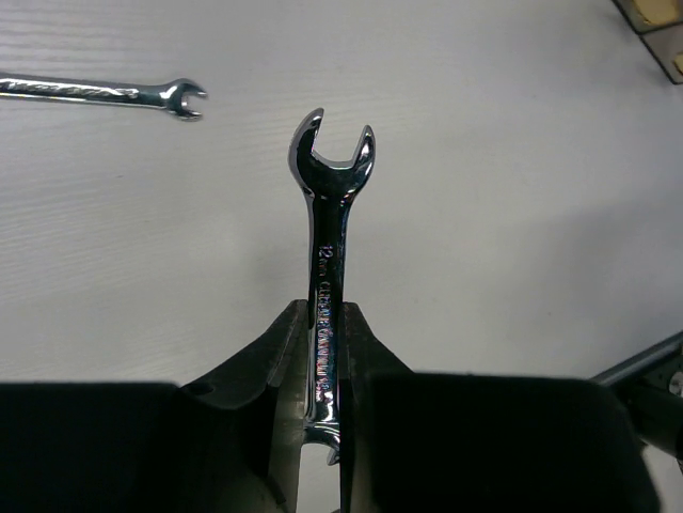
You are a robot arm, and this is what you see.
[request] What's the straight distance from the surface at (248, 224) over to the surface at (299, 328)? No need to be exact. Don't use digits.
[reply] Fourteen centimetres.
[request] Distance of the surface at (637, 62) relative to the surface at (220, 381)? No need to be exact. Don't use digits.
[reply] Forty-eight centimetres.
[request] Please compare the surface at (361, 377) and the surface at (409, 114) and say which is nearer to the camera.
[reply] The surface at (361, 377).
[request] Tell me how much more distant the surface at (248, 224) is than the surface at (379, 438). No need to be exact. Don't use digits.
[reply] Twenty-one centimetres.
